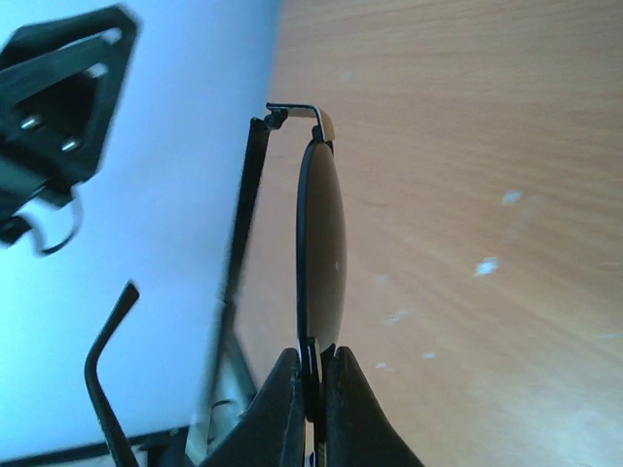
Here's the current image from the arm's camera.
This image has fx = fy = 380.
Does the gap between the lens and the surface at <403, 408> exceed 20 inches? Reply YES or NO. NO
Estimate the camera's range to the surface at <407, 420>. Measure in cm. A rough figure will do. It's about 25 centimetres away.
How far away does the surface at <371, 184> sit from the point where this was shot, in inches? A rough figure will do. I'd say 12 inches.
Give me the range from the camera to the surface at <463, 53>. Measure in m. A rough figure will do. About 0.22 metres.
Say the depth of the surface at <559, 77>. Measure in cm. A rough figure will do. Somewhere near 17 centimetres.
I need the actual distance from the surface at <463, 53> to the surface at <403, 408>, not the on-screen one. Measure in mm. Approximately 227 millimetres.
